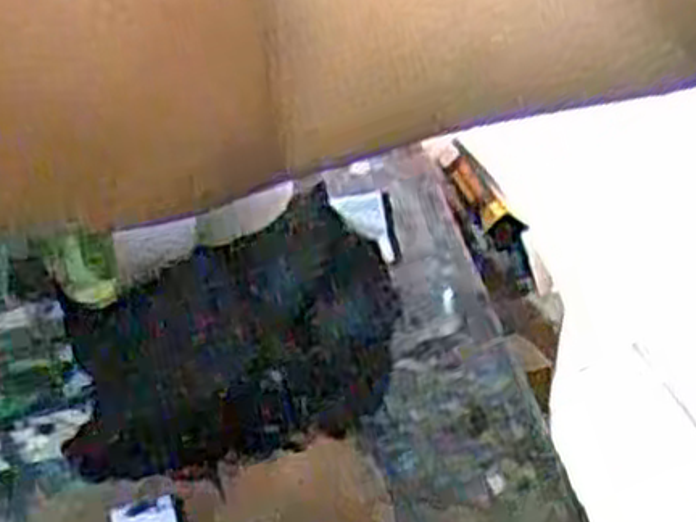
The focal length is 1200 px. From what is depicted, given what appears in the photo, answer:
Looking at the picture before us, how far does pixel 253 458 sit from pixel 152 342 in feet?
0.265

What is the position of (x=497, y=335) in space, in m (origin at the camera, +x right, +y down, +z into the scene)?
(0.072, 0.036, 0.582)

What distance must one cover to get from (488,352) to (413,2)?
0.943ft

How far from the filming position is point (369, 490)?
52.7cm

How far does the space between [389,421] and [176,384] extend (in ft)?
0.337

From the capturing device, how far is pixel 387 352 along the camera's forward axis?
570 mm

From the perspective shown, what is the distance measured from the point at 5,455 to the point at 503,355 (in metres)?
0.237

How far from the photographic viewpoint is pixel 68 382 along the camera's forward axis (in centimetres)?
56.5

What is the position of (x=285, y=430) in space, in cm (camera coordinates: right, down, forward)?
(-2.8, 7.7, 54.5)

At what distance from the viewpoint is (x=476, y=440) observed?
543mm

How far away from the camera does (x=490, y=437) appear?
21.39 inches

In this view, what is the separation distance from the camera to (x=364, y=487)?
528mm

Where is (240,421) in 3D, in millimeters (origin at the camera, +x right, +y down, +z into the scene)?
(-49, 74, 551)

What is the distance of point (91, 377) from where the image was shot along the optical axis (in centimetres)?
57.0

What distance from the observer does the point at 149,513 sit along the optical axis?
1.693 feet

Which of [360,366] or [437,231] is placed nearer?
[360,366]

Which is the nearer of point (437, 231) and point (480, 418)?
point (480, 418)

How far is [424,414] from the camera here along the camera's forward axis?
0.549 metres

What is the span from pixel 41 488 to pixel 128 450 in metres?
0.042

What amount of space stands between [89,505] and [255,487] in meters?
0.074

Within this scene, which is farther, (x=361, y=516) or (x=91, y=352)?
(x=91, y=352)
